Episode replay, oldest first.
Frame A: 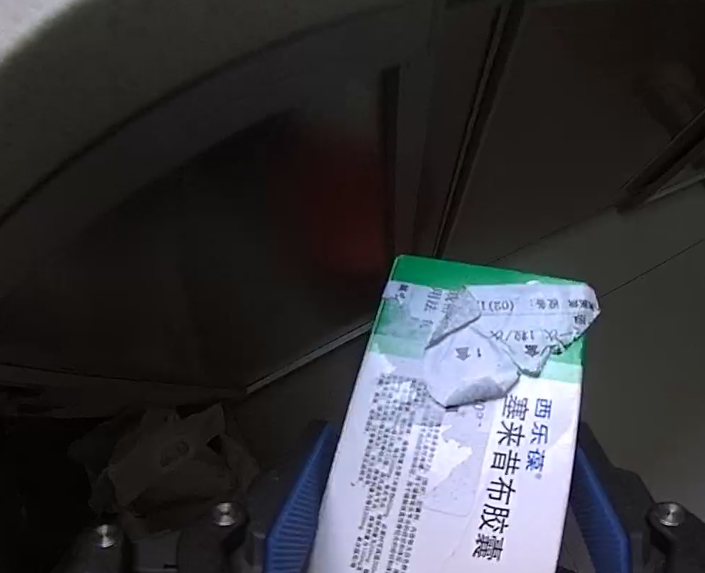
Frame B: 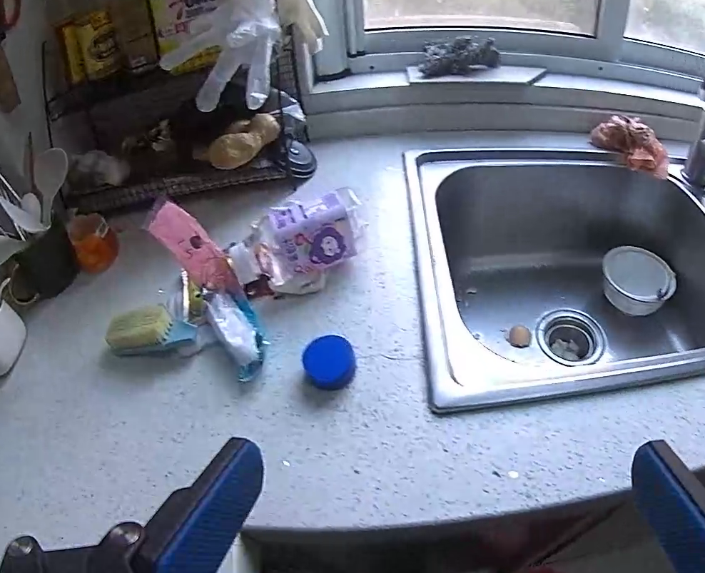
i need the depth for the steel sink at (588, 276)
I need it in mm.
around 632 mm
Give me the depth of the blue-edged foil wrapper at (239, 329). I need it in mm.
around 372 mm
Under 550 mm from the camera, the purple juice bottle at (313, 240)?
yes
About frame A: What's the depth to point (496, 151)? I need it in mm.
around 314 mm
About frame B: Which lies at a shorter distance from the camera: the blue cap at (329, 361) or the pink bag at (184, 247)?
the blue cap
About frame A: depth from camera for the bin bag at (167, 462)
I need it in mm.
around 539 mm
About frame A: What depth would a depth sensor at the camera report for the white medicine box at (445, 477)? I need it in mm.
around 85 mm
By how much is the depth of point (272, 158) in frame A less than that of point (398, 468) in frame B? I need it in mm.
84 mm
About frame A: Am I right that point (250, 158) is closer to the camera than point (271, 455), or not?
yes
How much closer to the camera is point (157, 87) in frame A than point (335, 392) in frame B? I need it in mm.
225 mm
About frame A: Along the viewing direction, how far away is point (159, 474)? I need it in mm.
around 523 mm
